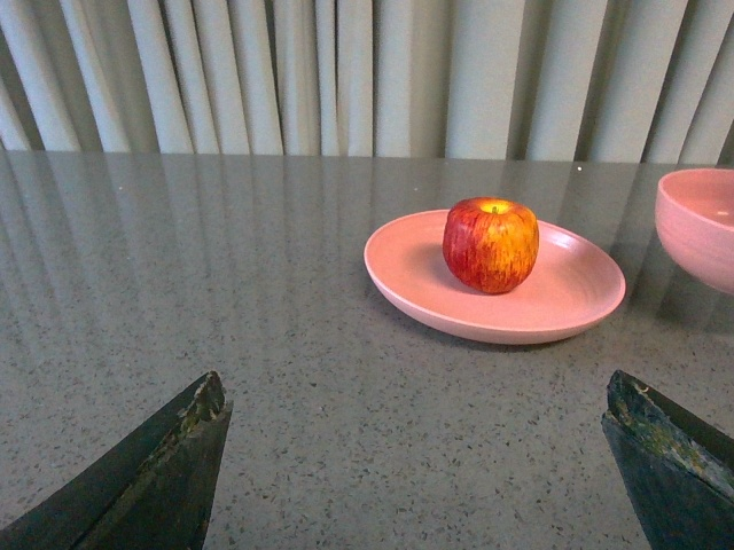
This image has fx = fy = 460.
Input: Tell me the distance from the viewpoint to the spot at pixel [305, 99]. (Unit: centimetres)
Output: 67.2
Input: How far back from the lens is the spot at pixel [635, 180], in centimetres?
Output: 64.1
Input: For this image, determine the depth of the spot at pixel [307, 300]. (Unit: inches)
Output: 13.7
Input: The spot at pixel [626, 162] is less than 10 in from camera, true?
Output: No
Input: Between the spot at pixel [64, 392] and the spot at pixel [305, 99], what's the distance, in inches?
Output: 21.1
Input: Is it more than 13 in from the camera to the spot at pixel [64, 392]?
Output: No
